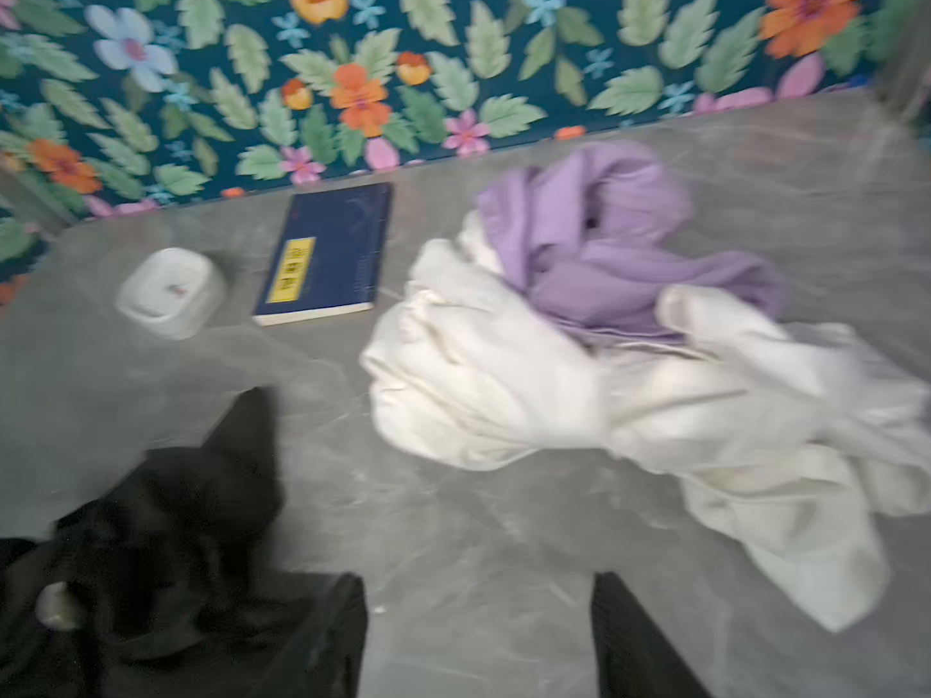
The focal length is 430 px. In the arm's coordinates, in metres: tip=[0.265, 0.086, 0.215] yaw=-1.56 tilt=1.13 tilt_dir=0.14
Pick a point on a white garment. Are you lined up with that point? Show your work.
White garment: pixel (777, 415)
Where the gripper would land if lowered straight down: (560, 656)
Offset right in the image ≈ 0.102 m
Offset up in the image ≈ 0.061 m
Image right, in the arm's axes = (cos(yaw), sin(yaw)) = (cos(-1.56), sin(-1.56)) = (0.011, -1.000)
Image up, in the arm's axes = (-sin(yaw), cos(yaw)) = (1.000, 0.011)
Move = offset right × image right + offset up × image up = 0.102 × (0.011, -1.000) + 0.061 × (1.000, 0.011) = (0.062, -0.101) m
Target = tip + move = (0.265, 0.086) + (0.062, -0.101) = (0.327, -0.015) m
Length of the move = √(0.062² + (-0.101)²) = 0.119 m
Lined up (within 0.02 m)? 0.119 ≥ 0.02, so no
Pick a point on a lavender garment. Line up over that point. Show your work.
Lavender garment: pixel (581, 220)
Where the gripper would land if lowered straight down: (560, 656)
Offset right in the image ≈ 0.048 m
Offset up in the image ≈ 0.176 m
Image right, in the arm's axes = (cos(yaw), sin(yaw)) = (cos(-1.56), sin(-1.56)) = (0.011, -1.000)
Image up, in the arm's axes = (-sin(yaw), cos(yaw)) = (1.000, 0.011)
Move = offset right × image right + offset up × image up = 0.048 × (0.011, -1.000) + 0.176 × (1.000, 0.011) = (0.177, -0.046) m
Target = tip + move = (0.265, 0.086) + (0.177, -0.046) = (0.442, 0.040) m
Length of the move = √(0.177² + (-0.046)²) = 0.183 m
Lined up to begin with (within 0.02 m)? 0.183 ≥ 0.02, so no
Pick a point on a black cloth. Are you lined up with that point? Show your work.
Black cloth: pixel (179, 639)
Where the gripper would land if lowered straight down: (560, 656)
Offset right in the image ≈ -0.193 m
Offset up in the image ≈ 0.005 m
Image right, in the arm's axes = (cos(yaw), sin(yaw)) = (cos(-1.56), sin(-1.56)) = (0.011, -1.000)
Image up, in the arm's axes = (-sin(yaw), cos(yaw)) = (1.000, 0.011)
Move = offset right × image right + offset up × image up = -0.193 × (0.011, -1.000) + 0.005 × (1.000, 0.011) = (0.003, 0.193) m
Target = tip + move = (0.265, 0.086) + (0.003, 0.193) = (0.268, 0.279) m
Length of the move = √(0.003² + 0.193²) = 0.193 m
Lined up (within 0.02 m)? 0.193 ≥ 0.02, so no
